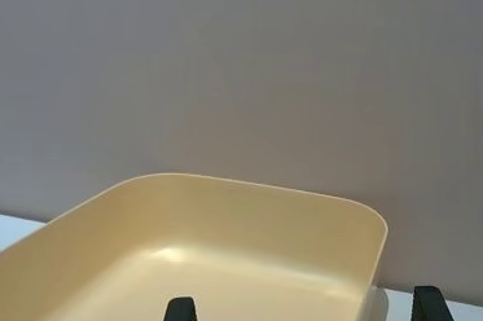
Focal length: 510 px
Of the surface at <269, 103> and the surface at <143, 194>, the surface at <269, 103> is higher.
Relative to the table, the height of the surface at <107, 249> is 29 millimeters.
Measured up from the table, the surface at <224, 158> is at 98 millimeters.
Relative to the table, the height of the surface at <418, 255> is 30 millimeters.
